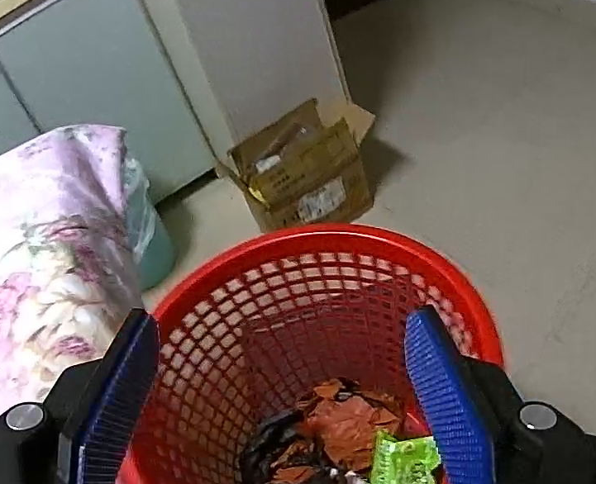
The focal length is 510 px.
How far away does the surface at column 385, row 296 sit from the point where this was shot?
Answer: 0.32m
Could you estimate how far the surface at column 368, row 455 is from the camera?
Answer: 0.35m
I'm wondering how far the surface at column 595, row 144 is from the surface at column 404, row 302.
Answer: 1.17m
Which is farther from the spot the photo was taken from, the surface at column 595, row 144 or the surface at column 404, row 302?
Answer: the surface at column 595, row 144
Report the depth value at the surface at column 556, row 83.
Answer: 1.39m
